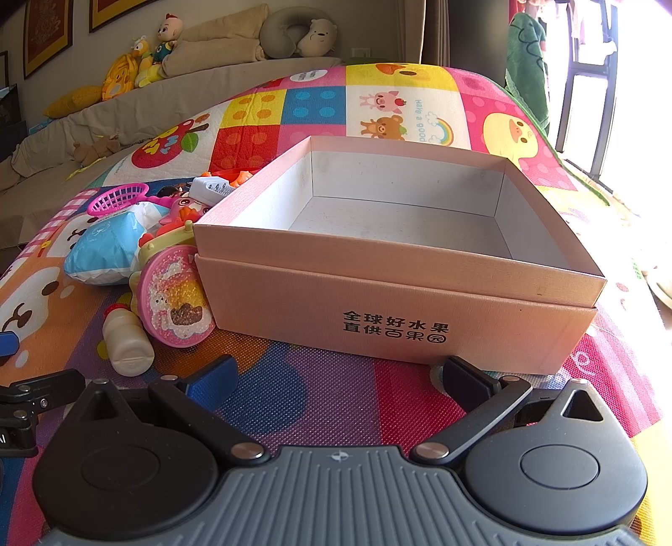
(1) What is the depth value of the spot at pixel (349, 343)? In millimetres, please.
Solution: 159
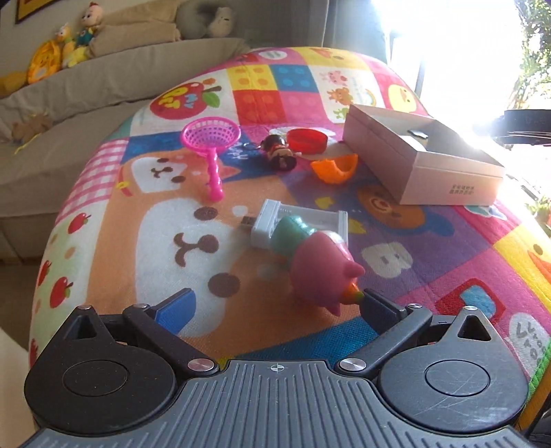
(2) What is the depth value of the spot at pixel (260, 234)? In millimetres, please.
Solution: 205
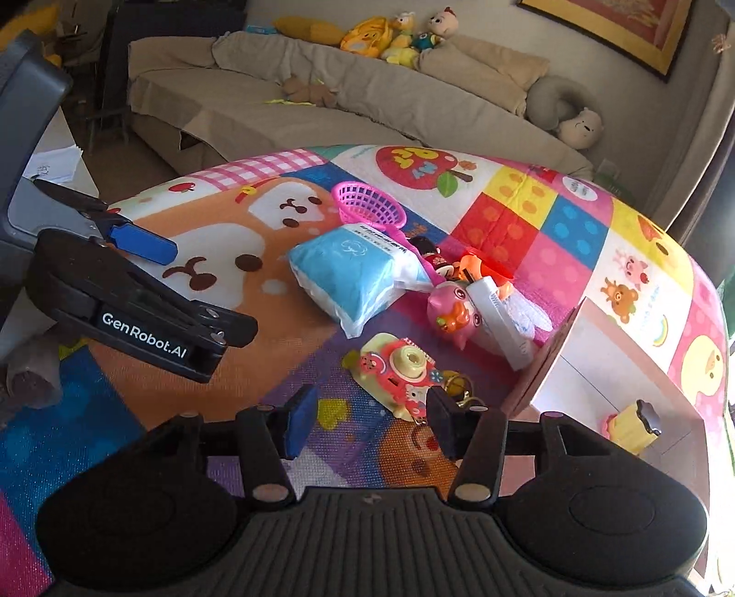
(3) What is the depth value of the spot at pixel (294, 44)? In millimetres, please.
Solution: 1353
